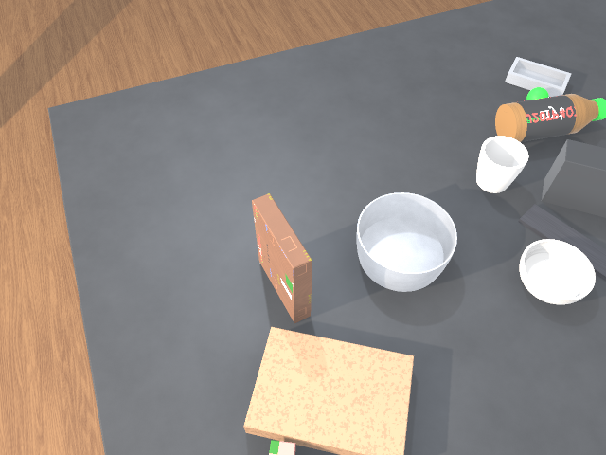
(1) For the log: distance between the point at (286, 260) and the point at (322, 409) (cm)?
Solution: 14.4 cm
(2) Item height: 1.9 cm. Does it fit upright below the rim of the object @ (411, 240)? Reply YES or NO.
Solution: YES
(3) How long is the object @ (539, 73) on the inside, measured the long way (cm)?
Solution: 7.2 cm
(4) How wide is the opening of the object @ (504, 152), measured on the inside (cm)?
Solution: 4.8 cm
